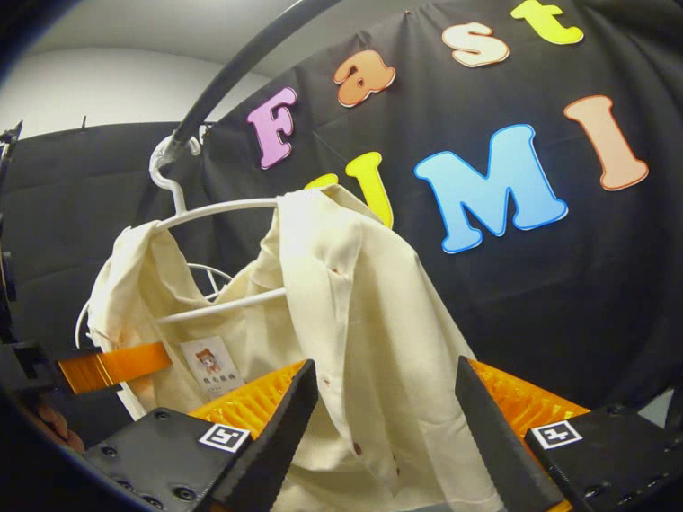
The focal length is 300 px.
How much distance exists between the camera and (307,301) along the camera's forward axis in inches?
8.31

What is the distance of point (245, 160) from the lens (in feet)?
3.556

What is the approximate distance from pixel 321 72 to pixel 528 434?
1.147m

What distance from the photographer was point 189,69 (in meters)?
1.844

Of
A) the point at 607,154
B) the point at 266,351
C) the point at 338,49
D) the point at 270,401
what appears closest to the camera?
the point at 270,401

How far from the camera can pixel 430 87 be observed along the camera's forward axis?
0.671 m

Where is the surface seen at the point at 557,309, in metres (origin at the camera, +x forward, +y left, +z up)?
(0.611, -0.579, -0.178)

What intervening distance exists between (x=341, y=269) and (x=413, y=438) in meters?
0.210

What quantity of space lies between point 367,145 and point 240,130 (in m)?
0.627

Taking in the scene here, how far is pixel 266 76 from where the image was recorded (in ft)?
7.769

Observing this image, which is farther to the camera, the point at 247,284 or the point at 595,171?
the point at 595,171

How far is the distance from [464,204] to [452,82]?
1.368ft

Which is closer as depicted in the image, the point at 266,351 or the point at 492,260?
the point at 266,351

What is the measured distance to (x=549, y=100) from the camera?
506 mm

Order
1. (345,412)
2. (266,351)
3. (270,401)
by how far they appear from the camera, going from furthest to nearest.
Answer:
(266,351)
(345,412)
(270,401)

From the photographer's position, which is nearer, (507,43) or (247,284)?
(247,284)

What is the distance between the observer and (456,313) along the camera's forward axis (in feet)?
2.490

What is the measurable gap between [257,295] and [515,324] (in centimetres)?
72.4

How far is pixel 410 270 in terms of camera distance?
0.241m

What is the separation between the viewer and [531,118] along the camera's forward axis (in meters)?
0.548

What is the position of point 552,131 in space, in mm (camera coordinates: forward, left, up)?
(527, -531, 365)

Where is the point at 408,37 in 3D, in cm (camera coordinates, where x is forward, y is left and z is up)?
(66.5, -18.3, 81.6)

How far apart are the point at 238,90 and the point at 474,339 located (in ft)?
9.479
